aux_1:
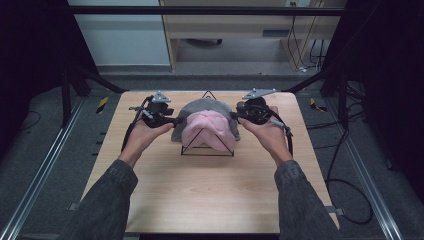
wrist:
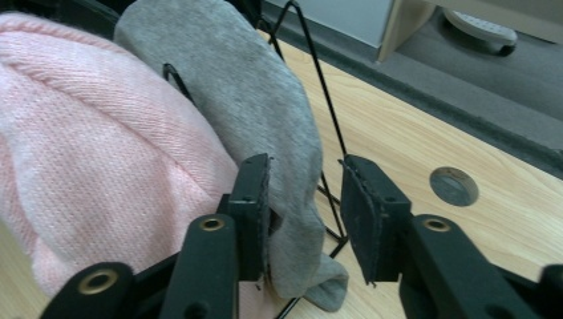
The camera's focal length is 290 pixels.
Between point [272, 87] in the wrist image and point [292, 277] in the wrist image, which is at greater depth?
point [292, 277] in the wrist image
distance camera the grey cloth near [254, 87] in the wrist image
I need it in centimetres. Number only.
14.1
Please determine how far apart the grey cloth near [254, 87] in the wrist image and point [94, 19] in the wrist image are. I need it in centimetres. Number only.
16.5
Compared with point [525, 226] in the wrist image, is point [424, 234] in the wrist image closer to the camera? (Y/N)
Y
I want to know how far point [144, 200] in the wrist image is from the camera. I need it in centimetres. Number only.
10.1
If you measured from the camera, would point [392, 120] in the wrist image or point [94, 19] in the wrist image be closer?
point [94, 19] in the wrist image
